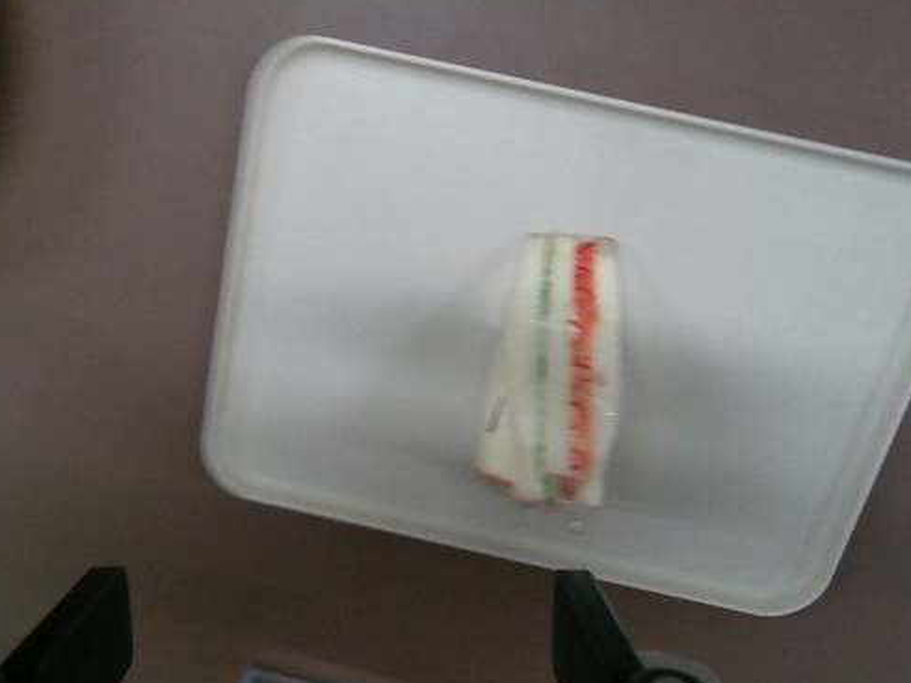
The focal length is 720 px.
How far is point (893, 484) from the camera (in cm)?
40.6
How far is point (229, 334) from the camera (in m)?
0.420
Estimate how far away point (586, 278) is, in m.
0.372
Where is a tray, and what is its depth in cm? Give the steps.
Pixel: (357, 261)
Opposite edges: (225, 258), (908, 405)
Apparent span = sqrt((908 - 225)^2 + (405 - 258)^2) = 699 px
Real span: about 38.7 cm
Distance = focal length * real span / apparent span = 720 * 38.7 / 699 = 39.9 cm
